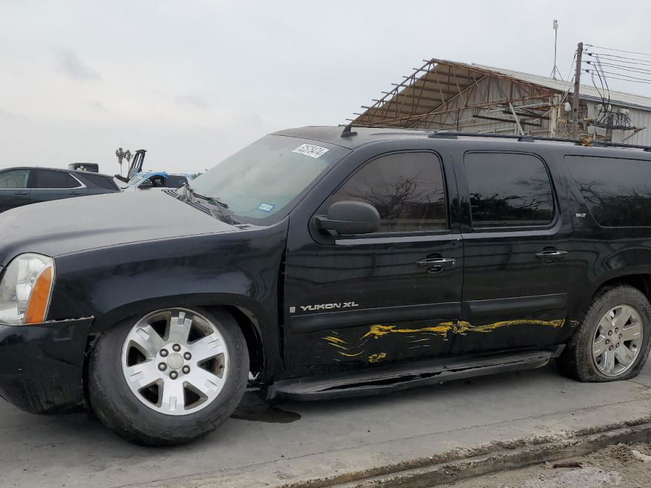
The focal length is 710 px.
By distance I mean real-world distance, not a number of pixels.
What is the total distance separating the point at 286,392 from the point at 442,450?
0.86 m

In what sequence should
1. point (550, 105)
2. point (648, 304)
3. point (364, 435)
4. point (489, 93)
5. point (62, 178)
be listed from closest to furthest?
point (364, 435) → point (648, 304) → point (62, 178) → point (550, 105) → point (489, 93)

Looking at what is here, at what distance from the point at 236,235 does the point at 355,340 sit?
35.7 inches

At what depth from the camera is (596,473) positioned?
144 inches

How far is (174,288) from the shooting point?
11.1 feet

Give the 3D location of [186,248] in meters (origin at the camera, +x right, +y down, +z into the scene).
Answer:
(-0.67, 0.02, 3.44)

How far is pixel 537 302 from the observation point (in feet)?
15.0

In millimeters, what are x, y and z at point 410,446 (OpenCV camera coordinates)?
(435, 1041, 3648)

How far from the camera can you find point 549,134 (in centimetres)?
2463

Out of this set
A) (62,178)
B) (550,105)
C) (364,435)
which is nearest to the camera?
(364,435)

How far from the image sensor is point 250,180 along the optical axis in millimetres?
4376

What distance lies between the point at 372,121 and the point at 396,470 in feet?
99.7

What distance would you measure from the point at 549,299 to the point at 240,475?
7.95ft

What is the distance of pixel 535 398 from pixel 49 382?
3.03 meters

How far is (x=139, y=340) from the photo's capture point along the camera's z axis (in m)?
3.39

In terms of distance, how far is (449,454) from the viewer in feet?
11.7

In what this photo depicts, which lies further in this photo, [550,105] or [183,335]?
[550,105]

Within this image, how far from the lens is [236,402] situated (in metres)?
3.59

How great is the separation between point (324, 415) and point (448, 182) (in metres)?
1.57

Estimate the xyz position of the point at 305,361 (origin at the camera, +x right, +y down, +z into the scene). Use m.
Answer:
(-0.10, 0.63, 3.82)

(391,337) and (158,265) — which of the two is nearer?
(158,265)

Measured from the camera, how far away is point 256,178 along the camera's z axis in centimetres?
435
